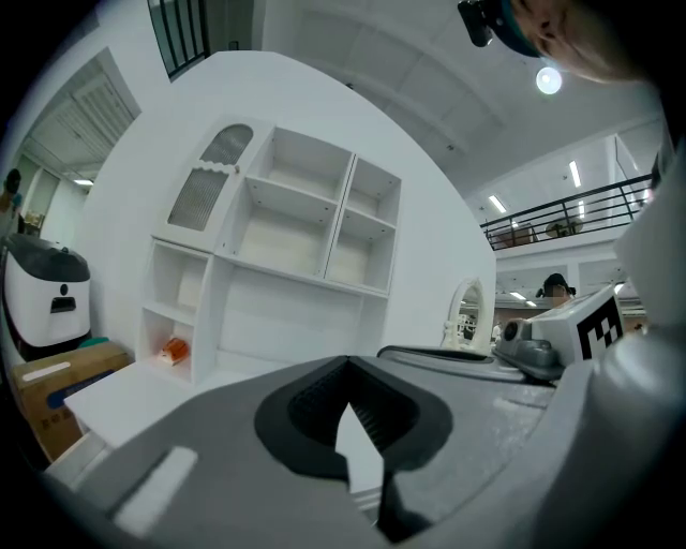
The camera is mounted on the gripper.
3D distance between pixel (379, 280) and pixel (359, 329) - 286mm.
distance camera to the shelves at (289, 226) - 749mm.
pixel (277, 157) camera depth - 708mm.
